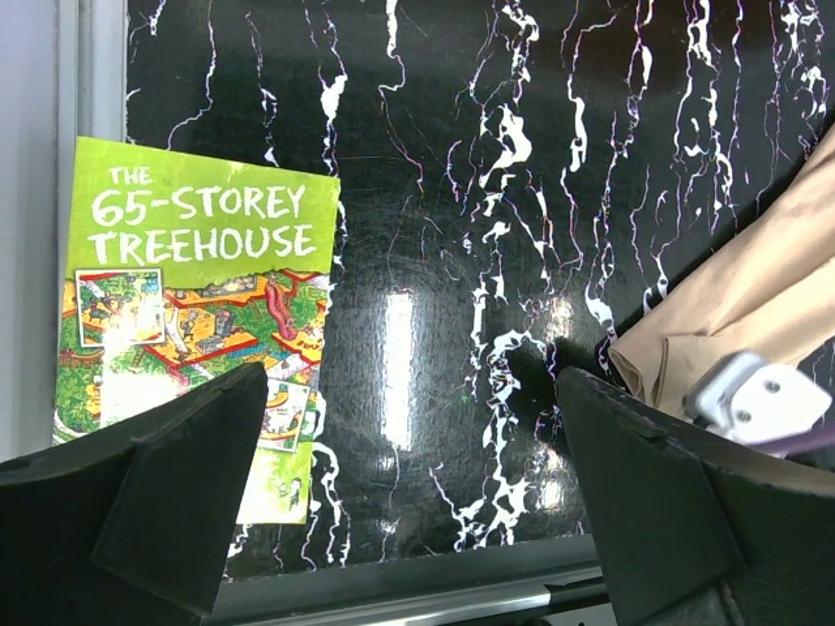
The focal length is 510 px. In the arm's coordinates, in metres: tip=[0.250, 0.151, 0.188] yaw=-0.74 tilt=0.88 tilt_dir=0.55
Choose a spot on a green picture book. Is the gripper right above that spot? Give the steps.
Green picture book: at (198, 254)
Going straight down, the gripper lands at: (325, 340)
Offset right in the picture: about -0.071 m
Offset up in the picture: about 0.048 m
Picture right, in the arm's axes = (cos(yaw), sin(yaw)) = (cos(-0.74), sin(-0.74)) = (0.738, -0.674)
Picture up, in the arm's axes = (-sin(yaw), cos(yaw)) = (0.674, 0.738)
Move = offset right * picture right + offset up * picture up = -0.071 * (0.738, -0.674) + 0.048 * (0.674, 0.738) = (-0.020, 0.083) m
Goal = tip + move = (0.250, 0.151) + (-0.020, 0.083) = (0.230, 0.234) m
Distance to move = sqrt((-0.020)^2 + 0.083^2) = 0.085 m
Lined up (within 0.02 m)? 0.085 >= 0.02, so no
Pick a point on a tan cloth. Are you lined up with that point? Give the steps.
Tan cloth: at (761, 296)
Going straight down, the gripper lands at: (325, 340)
Offset right in the picture: about 0.342 m
Offset up in the picture: about 0.032 m
Picture right, in the arm's axes = (cos(yaw), sin(yaw)) = (cos(-0.74), sin(-0.74)) = (0.738, -0.674)
Picture up, in the arm's axes = (-sin(yaw), cos(yaw)) = (0.674, 0.738)
Move = offset right * picture right + offset up * picture up = 0.342 * (0.738, -0.674) + 0.032 * (0.674, 0.738) = (0.274, -0.207) m
Goal = tip + move = (0.250, 0.151) + (0.274, -0.207) = (0.524, -0.056) m
Distance to move = sqrt(0.274^2 + (-0.207)^2) = 0.343 m
Lined up (within 0.02 m)? 0.343 >= 0.02, so no
